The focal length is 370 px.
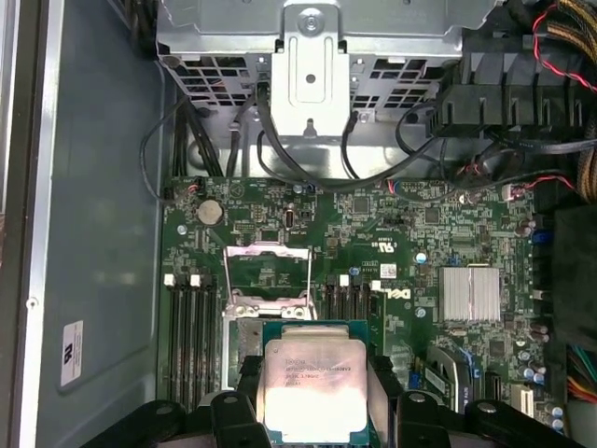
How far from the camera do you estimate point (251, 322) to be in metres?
0.29

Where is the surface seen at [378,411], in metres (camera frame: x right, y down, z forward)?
(0.029, 0.064, 0.129)

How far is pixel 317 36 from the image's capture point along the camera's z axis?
22.8 cm

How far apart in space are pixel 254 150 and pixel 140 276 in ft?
0.45

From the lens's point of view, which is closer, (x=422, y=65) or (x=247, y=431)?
(x=247, y=431)

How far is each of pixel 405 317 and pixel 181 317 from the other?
0.589 ft

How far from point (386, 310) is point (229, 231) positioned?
0.14 meters

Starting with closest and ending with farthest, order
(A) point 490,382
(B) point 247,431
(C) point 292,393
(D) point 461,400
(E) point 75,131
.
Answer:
(B) point 247,431 < (C) point 292,393 < (E) point 75,131 < (D) point 461,400 < (A) point 490,382

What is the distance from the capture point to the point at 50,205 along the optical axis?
15.7cm

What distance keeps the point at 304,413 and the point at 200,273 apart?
0.17 metres

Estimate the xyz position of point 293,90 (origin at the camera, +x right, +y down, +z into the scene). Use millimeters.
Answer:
(-2, -85, 226)

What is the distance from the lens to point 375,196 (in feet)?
0.99

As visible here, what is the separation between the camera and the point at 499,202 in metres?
0.30

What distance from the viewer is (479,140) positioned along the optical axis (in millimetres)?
289

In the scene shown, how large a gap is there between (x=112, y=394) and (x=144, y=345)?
49mm

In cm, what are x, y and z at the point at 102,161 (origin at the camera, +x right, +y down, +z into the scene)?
(-11.1, -3.8, 21.0)

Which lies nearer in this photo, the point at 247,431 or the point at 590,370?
the point at 247,431

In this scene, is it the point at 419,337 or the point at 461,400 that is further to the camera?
the point at 419,337

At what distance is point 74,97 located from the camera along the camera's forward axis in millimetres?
180

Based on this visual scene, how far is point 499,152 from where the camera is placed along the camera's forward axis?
28.7 cm

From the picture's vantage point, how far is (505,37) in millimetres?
224

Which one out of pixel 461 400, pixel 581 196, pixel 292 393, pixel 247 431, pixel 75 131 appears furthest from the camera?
pixel 581 196

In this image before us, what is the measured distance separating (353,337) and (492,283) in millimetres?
178
